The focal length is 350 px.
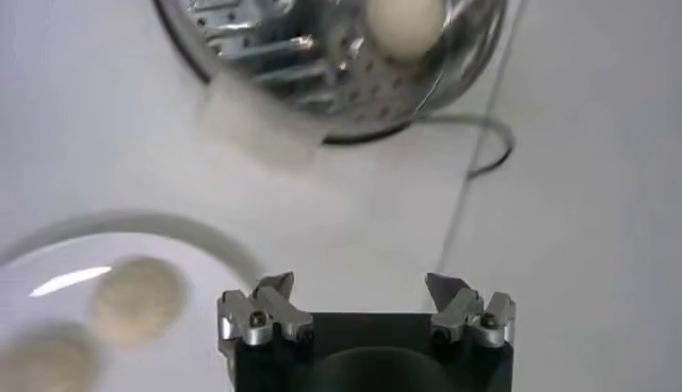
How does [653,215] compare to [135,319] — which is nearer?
[135,319]

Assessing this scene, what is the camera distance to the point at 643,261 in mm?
552

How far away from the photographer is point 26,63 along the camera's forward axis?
1.150 feet

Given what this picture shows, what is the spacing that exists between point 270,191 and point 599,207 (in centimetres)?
50.4

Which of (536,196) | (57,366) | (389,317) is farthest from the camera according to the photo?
(536,196)

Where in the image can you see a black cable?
(504, 157)

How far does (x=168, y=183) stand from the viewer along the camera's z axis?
14.88 inches

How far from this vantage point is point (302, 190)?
1.385 feet

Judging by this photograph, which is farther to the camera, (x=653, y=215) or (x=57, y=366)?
(x=653, y=215)

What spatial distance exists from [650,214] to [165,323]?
70.8 cm

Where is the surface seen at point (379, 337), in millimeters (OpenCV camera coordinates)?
(15, 59, 148)

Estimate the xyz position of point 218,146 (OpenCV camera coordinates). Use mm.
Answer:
(-144, -58, 399)

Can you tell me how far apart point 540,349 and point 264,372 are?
1.610 ft

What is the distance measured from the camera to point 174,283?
0.363m

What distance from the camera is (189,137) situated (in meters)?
0.390

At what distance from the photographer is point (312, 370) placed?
128 mm

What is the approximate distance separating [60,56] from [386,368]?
44.1 cm

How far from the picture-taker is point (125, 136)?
0.370 meters
